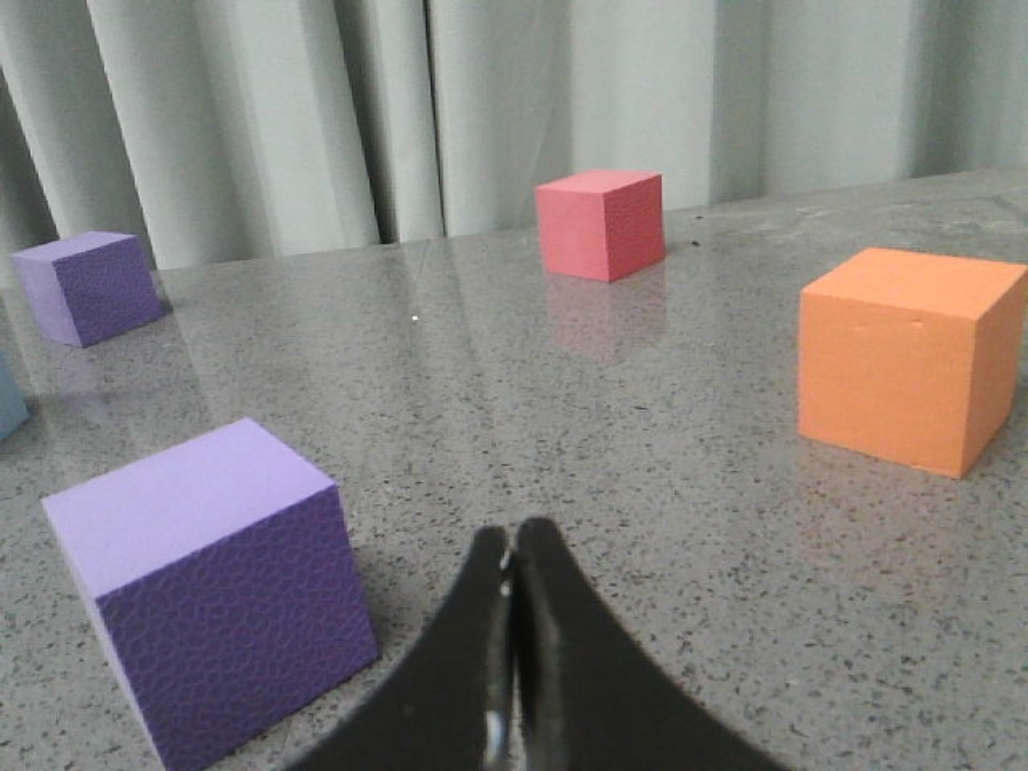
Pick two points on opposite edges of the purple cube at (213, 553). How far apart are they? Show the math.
Real size ≈ 8.3 cm
Endpoints: (169, 449), (282, 716)
Size in pixels = √((282 − 169)² + (716 − 449)²) = 290 px
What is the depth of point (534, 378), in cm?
39.8
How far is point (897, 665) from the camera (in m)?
0.21
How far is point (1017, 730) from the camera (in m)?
0.19
